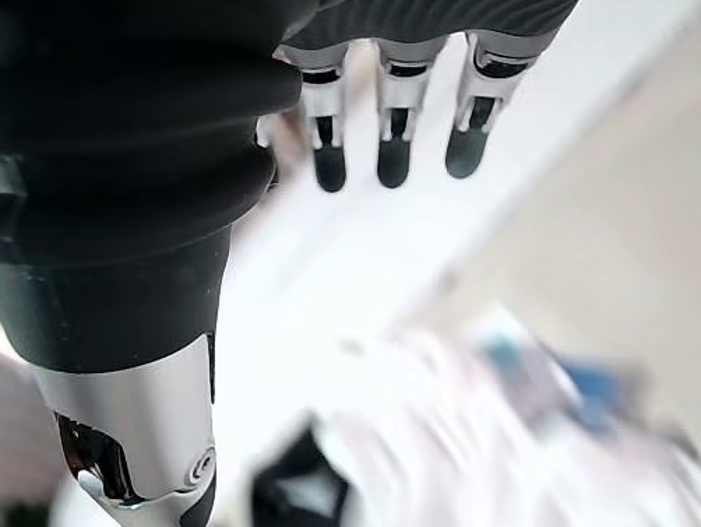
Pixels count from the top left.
Prompt: Which object, the spot at pixel (x=414, y=475) or the spot at pixel (x=212, y=297), has more distance to the camera? Tell me briefly.
Response: The more distant is the spot at pixel (x=414, y=475).

Prompt: Identify the one closer to the camera: the spot at pixel (x=650, y=515) or the spot at pixel (x=407, y=488). Tell me briefly.
Response: I'd say the spot at pixel (x=650, y=515).

Prompt: Find which of the spot at pixel (x=360, y=24) and the spot at pixel (x=320, y=157) lies farther from the camera. Tell me briefly.
Response: The spot at pixel (x=320, y=157) is deeper.

Prompt: How far does the spot at pixel (x=372, y=368) lie from the point of view of this shot? Round it. Tell me briefly.
Response: Roughly 37 cm from the viewpoint.

Prompt: How far are the spot at pixel (x=414, y=475) and the spot at pixel (x=212, y=297) from each other? Round it. Tell me briefly.
Response: They're about 25 cm apart.

Prompt: Report the point-to-point distance between the spot at pixel (x=320, y=157) and the spot at pixel (x=407, y=488). Round it. Tell me briefly.
Response: The distance is about 21 cm.

